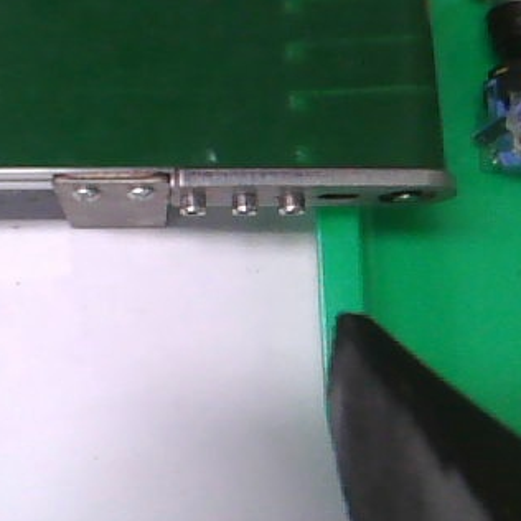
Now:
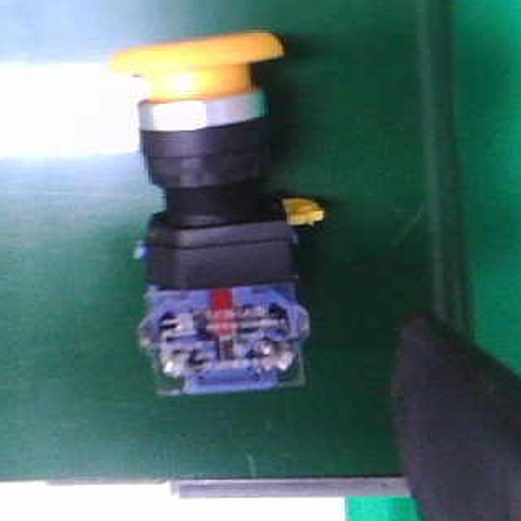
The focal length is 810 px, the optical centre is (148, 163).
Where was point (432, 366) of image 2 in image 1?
on the gripper
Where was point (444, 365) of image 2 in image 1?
on the gripper
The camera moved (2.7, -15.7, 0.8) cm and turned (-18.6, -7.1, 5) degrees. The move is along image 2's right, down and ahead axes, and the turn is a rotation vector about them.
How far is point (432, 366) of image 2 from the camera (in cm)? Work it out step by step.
In image 1: it moves with the camera, so can't triangulate
Estimated depth ~ 10.0 cm
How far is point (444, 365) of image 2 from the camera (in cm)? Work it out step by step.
In image 1: it moves with the camera, so can't triangulate
Estimated depth ~ 9.7 cm
